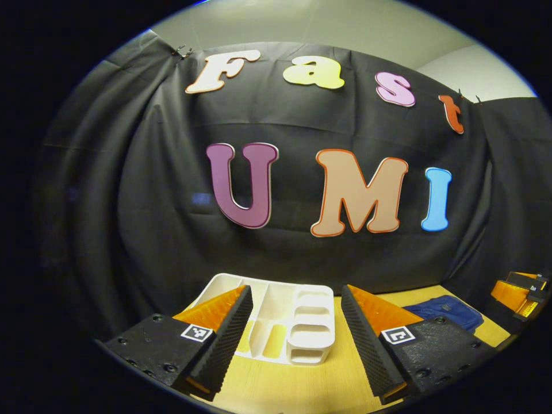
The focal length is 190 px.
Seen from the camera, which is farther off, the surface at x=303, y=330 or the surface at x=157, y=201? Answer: the surface at x=157, y=201
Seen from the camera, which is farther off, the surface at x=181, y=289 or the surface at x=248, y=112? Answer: the surface at x=181, y=289
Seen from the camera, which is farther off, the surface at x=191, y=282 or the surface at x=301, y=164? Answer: the surface at x=191, y=282
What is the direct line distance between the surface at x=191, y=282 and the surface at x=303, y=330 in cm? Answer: 57.4 cm
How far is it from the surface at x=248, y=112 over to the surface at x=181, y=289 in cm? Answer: 86.1 cm
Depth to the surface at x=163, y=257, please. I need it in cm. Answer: 64.4 cm
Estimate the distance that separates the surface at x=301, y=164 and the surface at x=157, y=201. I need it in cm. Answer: 57.4 cm
